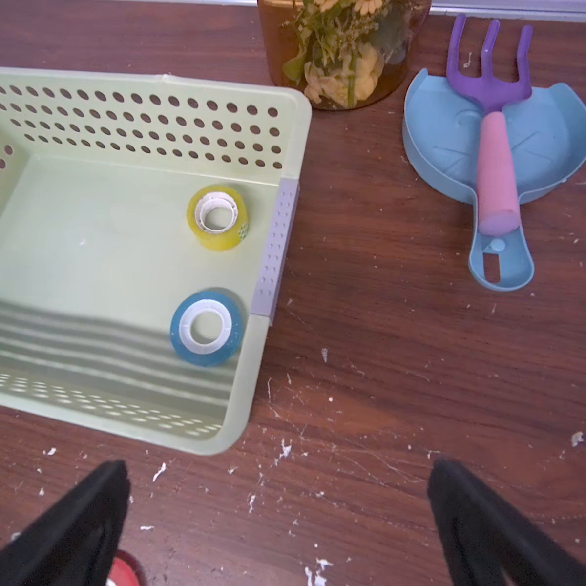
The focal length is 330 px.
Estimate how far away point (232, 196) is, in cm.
27.5
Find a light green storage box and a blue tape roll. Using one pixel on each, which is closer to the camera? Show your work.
Light green storage box: at (20, 310), depth ≈ 28.6 cm
Blue tape roll: at (203, 355), depth ≈ 24.8 cm
Compare the depths: 24.8 < 28.6
Answer: blue tape roll
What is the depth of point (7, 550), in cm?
6.0
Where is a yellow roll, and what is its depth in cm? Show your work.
Position in the image: (216, 198)
Edge pixels: (206, 187), (229, 248)
Size in pixels = sqrt((229 - 206)^2 + (248 - 187)^2) = 65 px
Real size ≈ 5.2 cm
Distance = focal length * real size / size in pixels = 330 * 5.2 / 65 = 26.4 cm
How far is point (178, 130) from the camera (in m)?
0.263
